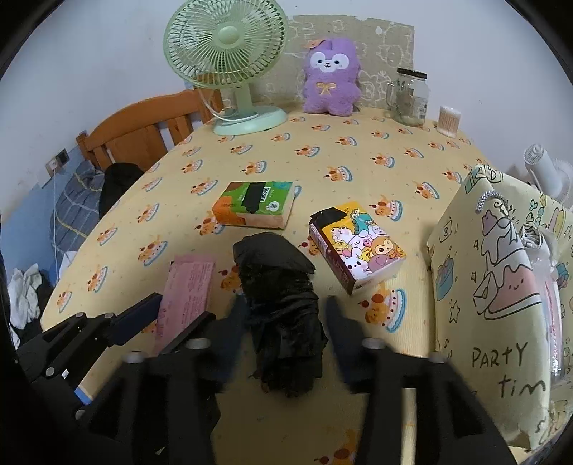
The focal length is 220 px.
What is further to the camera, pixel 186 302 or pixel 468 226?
pixel 186 302

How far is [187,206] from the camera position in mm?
258

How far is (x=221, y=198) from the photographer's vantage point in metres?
0.216

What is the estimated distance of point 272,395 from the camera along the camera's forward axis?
11.9 cm

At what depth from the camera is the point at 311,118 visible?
44.1 cm

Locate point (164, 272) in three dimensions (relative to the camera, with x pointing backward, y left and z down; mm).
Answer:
(-194, 118, 26)

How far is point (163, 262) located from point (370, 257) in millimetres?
195

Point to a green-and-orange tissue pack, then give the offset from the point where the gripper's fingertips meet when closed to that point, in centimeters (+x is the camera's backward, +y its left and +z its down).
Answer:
(254,204), offset (-7.4, 2.9, -7.6)

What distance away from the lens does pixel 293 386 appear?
107mm

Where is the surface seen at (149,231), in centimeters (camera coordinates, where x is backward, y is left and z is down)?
(-23.8, 16.9, -1.9)

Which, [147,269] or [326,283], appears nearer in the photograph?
[326,283]

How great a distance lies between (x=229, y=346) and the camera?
82 mm

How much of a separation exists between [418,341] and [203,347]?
142 millimetres

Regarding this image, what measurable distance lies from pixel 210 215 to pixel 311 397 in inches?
8.19

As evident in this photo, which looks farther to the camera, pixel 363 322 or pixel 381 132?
pixel 381 132

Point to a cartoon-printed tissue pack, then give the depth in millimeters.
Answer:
[358, 243], 163 millimeters

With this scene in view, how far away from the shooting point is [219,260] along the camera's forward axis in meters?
0.197

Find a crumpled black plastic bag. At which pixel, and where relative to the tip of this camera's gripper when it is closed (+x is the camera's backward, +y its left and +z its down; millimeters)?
(279, 286), offset (0, 4, -13)

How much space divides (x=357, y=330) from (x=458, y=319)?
2.81 inches

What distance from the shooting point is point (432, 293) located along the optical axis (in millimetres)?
151
